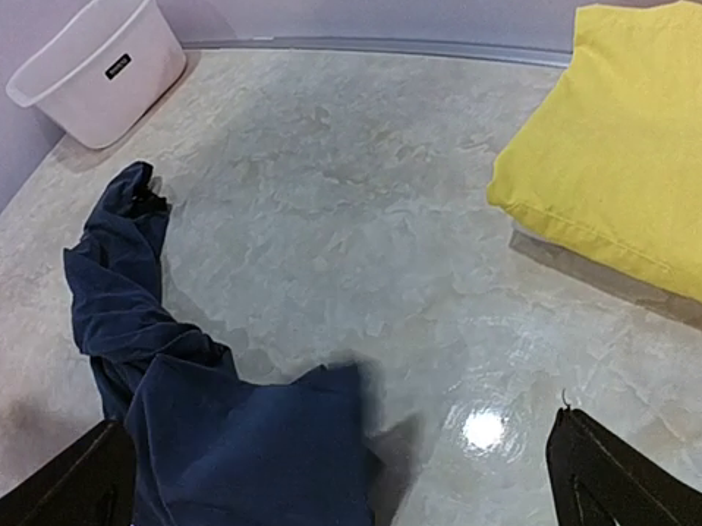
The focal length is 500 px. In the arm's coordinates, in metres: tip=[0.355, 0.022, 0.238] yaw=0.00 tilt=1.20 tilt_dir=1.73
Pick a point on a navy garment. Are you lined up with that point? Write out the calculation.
Navy garment: at (254, 466)
Where the gripper would land if lowered straight down: (483, 516)
Offset right in the picture ≈ -0.129 m
Offset up in the picture ≈ 0.038 m
Picture right, in the arm's axes = (cos(yaw), sin(yaw)) = (cos(0.00), sin(0.00)) = (1.000, 0.000)
Picture up, in the arm's axes = (-sin(yaw), cos(yaw)) = (0.000, 1.000)
Move = offset right * picture right + offset up * picture up = -0.129 * (1.000, 0.000) + 0.038 * (0.000, 1.000) = (-0.129, 0.038) m
Target = tip + move = (0.355, 0.022) + (-0.129, 0.038) = (0.226, 0.060) m
Distance to move = sqrt((-0.129)^2 + 0.038^2) = 0.134 m
Lined up (within 0.02 m)? 0.134 >= 0.02, so no
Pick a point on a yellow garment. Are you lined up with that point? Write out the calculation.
Yellow garment: at (654, 166)
Where the gripper would land if lowered straight down: (483, 516)
Offset right in the picture ≈ 0.153 m
Offset up in the picture ≈ 0.171 m
Picture right, in the arm's axes = (cos(yaw), sin(yaw)) = (cos(0.00), sin(0.00)) = (1.000, 0.000)
Picture up, in the arm's axes = (-sin(yaw), cos(yaw)) = (0.000, 1.000)
Move = offset right * picture right + offset up * picture up = 0.153 * (1.000, 0.000) + 0.171 * (0.000, 1.000) = (0.153, 0.171) m
Target = tip + move = (0.355, 0.022) + (0.153, 0.171) = (0.508, 0.193) m
Distance to move = sqrt(0.153^2 + 0.171^2) = 0.229 m
Lined up (within 0.02 m)? 0.229 >= 0.02, so no
